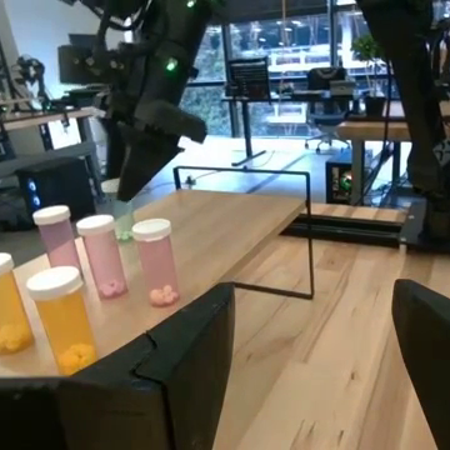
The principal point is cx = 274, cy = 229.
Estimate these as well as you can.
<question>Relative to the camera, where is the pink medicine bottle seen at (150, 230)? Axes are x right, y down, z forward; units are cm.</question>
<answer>[-8.7, 0.1, 28.1]</answer>
